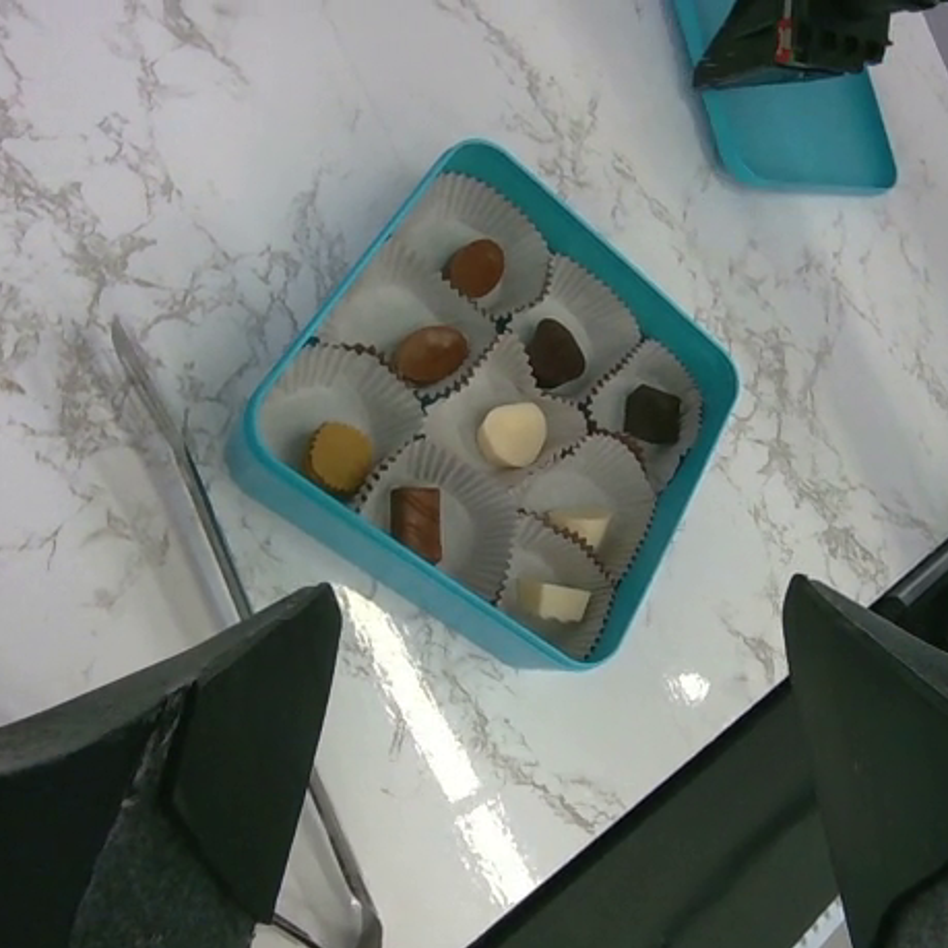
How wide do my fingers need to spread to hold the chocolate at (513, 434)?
Approx. 3.4 cm.
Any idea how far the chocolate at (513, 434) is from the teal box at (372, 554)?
Approx. 9.6 cm.
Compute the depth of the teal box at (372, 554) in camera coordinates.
Approx. 33.0 cm.
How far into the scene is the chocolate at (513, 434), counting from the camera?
Approx. 38.9 cm.
